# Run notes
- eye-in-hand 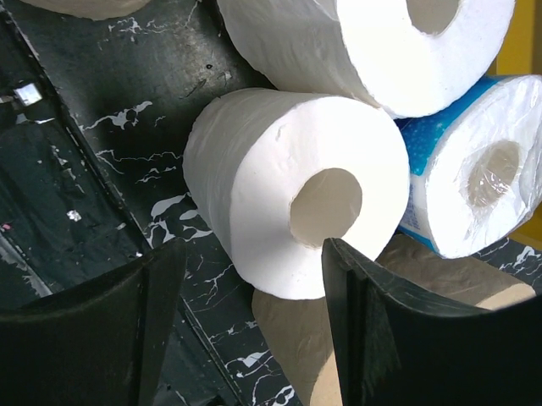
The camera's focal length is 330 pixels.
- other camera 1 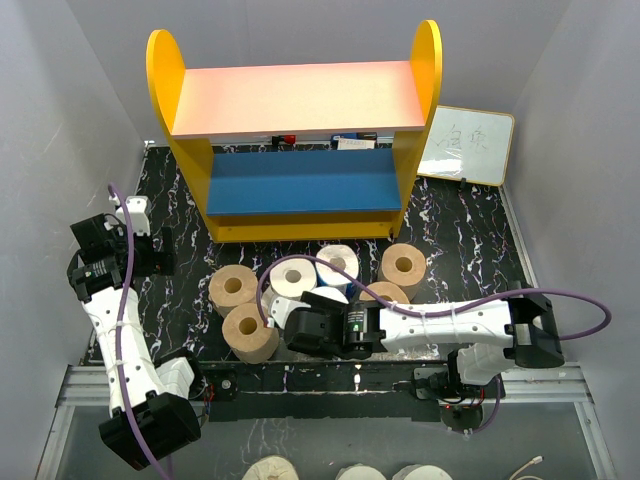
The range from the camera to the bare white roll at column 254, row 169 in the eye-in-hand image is 14.1 centimeters.
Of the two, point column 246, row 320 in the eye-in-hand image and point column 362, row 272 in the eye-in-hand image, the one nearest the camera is point column 362, row 272 in the eye-in-hand image.
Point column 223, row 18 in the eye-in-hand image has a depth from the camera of 19.2 centimeters.
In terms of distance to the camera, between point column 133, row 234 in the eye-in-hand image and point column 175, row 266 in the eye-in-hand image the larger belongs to point column 133, row 234 in the eye-in-hand image.
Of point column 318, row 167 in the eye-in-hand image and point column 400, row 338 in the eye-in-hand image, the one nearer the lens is point column 400, row 338 in the eye-in-hand image.
